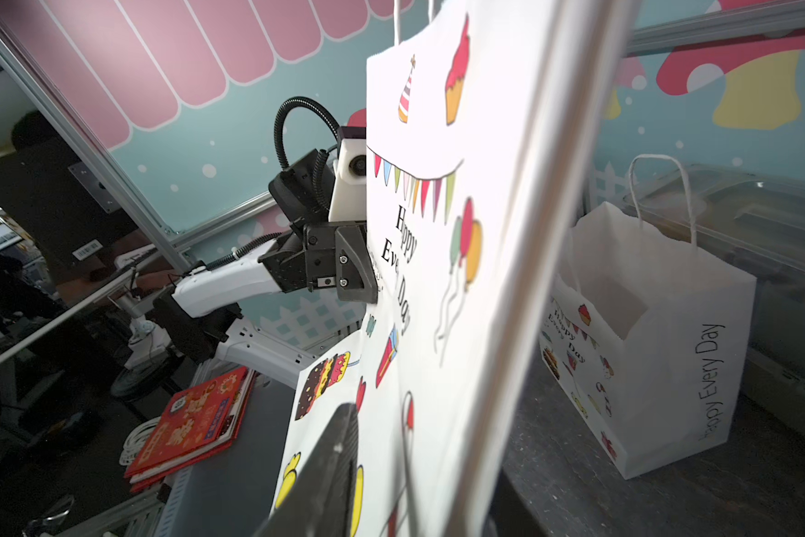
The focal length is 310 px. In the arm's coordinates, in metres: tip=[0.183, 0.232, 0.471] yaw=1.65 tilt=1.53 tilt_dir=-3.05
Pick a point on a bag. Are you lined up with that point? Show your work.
Bag: at (643, 337)
Where the gripper would land if lowered straight down: (402, 428)
Gap right in the image ≈ 0.186 m
Gap up in the image ≈ 0.180 m
Image right, in the arm's axes = (cos(yaw), sin(yaw)) = (cos(1.65), sin(1.65)) = (-0.079, 0.997)
Image up, in the arm's axes = (-sin(yaw), cos(yaw)) = (-0.997, -0.079)
Move = gap right × image right + gap up × image up = 0.186 × (-0.079, 0.997) + 0.180 × (-0.997, -0.079) = (-0.194, 0.171) m
Target = tip + move = (0.183, 0.232) + (-0.194, 0.171) = (-0.011, 0.403) m
Distance to move = √((-0.194)² + 0.171²) = 0.259 m
Lined up (within 0.02 m)? 0.259 ≥ 0.02, so no
